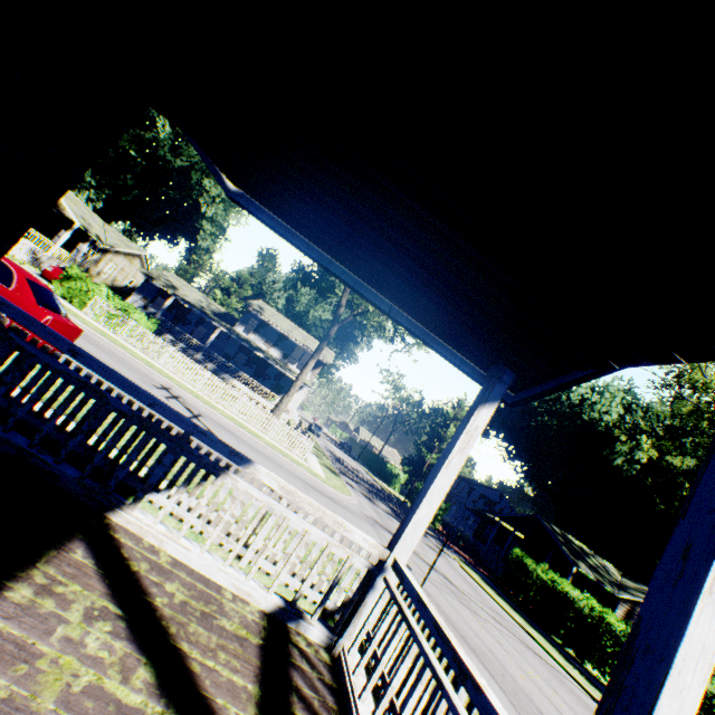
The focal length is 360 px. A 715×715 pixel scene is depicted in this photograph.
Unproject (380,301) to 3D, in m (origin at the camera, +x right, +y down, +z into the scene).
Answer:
(0.29, -0.71, 4.52)

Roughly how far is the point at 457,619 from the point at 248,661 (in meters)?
11.2

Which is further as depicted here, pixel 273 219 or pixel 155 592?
pixel 273 219

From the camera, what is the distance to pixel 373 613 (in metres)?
3.51

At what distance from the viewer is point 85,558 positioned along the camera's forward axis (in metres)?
2.67

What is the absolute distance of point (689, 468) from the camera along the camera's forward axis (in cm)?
4716

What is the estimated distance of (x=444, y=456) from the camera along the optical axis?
4.04 m

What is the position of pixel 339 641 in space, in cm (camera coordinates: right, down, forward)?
(-18, 281, 353)

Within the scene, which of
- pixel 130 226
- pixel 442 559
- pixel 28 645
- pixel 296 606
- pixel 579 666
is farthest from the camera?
pixel 130 226

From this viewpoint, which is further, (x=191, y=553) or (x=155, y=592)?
(x=191, y=553)

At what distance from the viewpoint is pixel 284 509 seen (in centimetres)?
361

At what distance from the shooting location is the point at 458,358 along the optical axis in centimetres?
466

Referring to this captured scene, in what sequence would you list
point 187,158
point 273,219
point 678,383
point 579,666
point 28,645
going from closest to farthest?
point 28,645 < point 273,219 < point 579,666 < point 678,383 < point 187,158

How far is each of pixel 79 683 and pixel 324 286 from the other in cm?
6115

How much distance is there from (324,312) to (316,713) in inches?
2327

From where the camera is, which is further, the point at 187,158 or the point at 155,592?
the point at 187,158

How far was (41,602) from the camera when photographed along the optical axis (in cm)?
214

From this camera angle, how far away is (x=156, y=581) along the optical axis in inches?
115

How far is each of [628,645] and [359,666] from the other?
2.48 meters

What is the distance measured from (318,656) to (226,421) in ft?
51.1

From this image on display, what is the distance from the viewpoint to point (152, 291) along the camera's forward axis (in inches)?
1462

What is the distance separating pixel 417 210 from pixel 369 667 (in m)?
6.56

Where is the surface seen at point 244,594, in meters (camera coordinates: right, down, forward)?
(-1.10, 2.29, 3.45)
